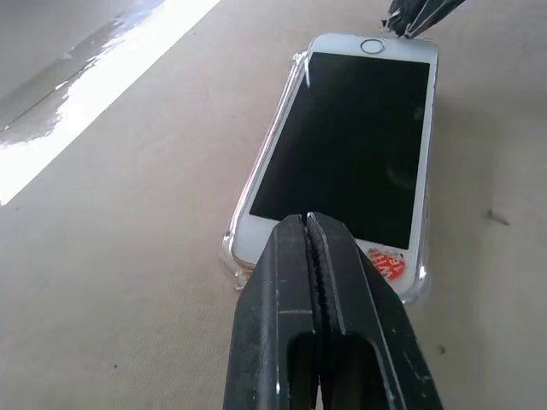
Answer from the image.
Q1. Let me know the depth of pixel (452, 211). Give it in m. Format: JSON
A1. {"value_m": 0.114}

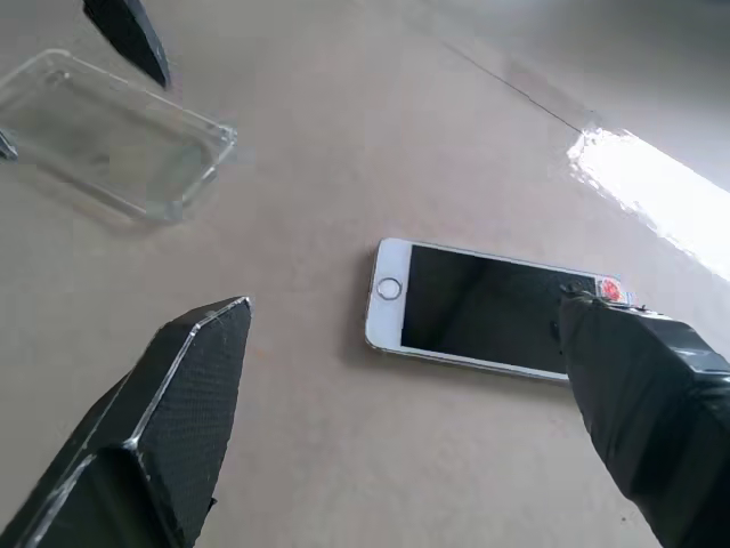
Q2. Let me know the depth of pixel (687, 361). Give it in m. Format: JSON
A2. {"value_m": 0.064}

